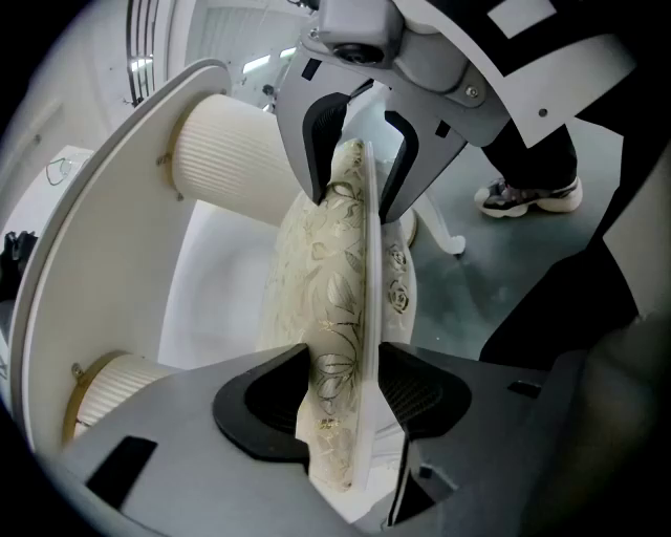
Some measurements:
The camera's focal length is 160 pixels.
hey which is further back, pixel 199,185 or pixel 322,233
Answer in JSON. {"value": "pixel 199,185"}
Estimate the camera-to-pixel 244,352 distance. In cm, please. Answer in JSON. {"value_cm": 55.0}
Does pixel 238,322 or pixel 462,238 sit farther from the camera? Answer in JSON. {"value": "pixel 238,322"}
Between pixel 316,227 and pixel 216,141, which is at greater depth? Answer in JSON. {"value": "pixel 216,141"}
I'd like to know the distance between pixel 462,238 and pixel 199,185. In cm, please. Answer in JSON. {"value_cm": 69.0}
